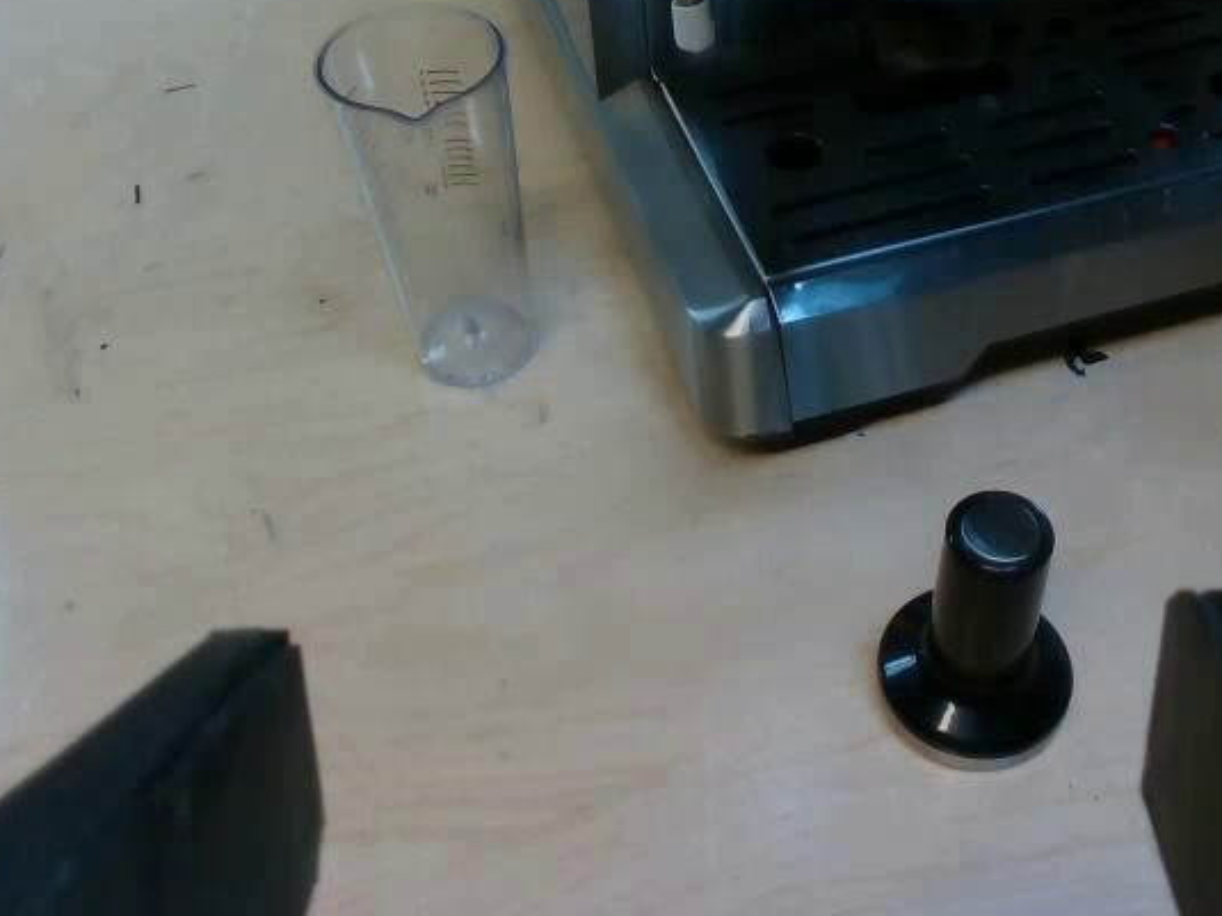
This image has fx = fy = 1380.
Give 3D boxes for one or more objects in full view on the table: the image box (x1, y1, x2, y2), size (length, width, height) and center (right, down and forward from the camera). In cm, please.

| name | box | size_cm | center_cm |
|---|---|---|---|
| black coffee tamper | [879, 491, 1074, 768] | [4.8, 3.9, 6.8] | [9.1, 4.3, 33.7] |

